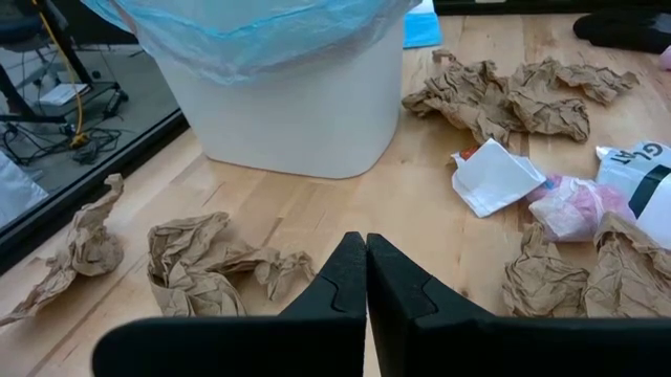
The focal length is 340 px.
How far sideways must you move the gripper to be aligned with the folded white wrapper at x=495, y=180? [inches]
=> Right: 4 in
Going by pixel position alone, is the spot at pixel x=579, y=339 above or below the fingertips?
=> Below
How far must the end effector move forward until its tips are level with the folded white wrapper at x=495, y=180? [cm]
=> 14 cm
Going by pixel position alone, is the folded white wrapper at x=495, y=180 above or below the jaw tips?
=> Above
